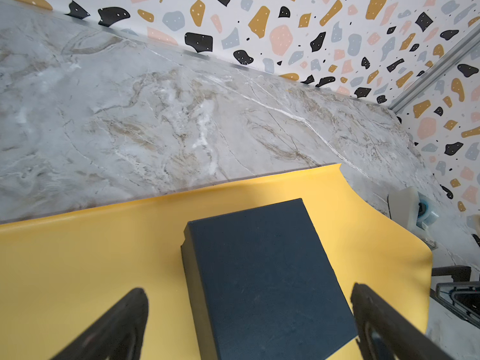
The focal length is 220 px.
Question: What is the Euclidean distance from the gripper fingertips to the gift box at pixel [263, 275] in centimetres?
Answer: 9.3 centimeters

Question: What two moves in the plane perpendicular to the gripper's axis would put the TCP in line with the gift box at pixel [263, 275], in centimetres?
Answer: right 1.0 centimeters and down 6.5 centimeters

